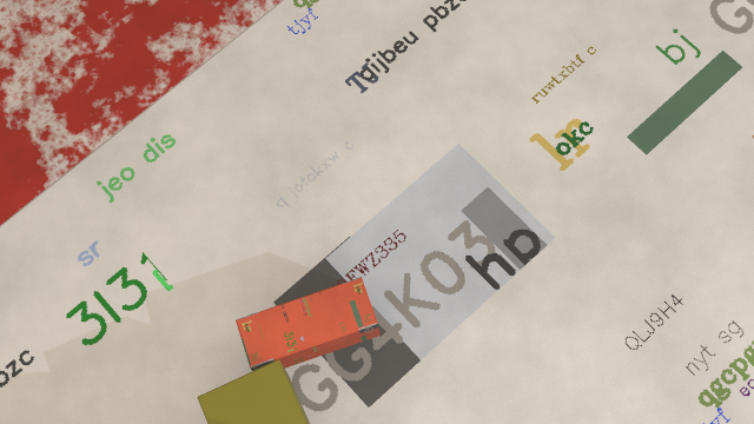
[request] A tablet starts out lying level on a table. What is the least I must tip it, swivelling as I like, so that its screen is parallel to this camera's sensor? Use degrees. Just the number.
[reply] 20
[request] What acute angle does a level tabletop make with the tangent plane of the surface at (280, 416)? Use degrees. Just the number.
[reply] 0
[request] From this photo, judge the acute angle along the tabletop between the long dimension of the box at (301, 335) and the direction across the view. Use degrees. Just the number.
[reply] 19
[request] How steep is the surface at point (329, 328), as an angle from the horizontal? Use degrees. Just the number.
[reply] 0
